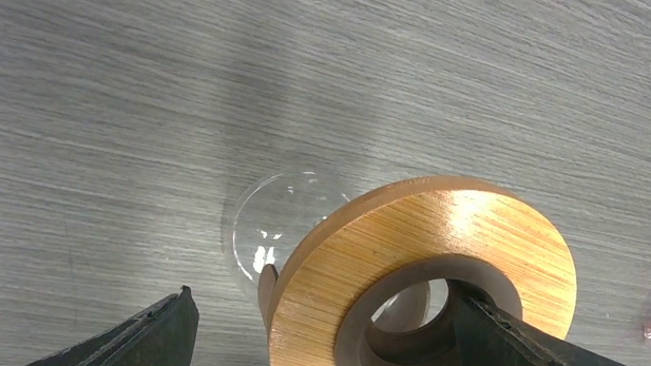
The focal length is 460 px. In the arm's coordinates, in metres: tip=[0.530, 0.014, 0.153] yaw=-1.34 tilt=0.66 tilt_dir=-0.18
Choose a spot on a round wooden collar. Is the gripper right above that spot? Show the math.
Round wooden collar: at (425, 218)
Spot straight below the gripper: (327, 303)
Offset right in the image ≈ 0.022 m
Offset up in the image ≈ 0.032 m
Image right, in the arm's axes = (cos(yaw), sin(yaw)) = (cos(-1.34), sin(-1.34)) = (0.229, -0.973)
Image up, in the arm's axes = (-sin(yaw), cos(yaw)) = (0.973, 0.229)
Move = offset right × image right + offset up × image up = 0.022 × (0.229, -0.973) + 0.032 × (0.973, 0.229) = (0.036, -0.014) m
Target = tip + move = (0.530, 0.014) + (0.036, -0.014) = (0.566, 0.000) m
Distance to move = √(0.036² + (-0.014)²) = 0.039 m
Lined up (within 0.02 m)? 0.039 ≥ 0.02, so no
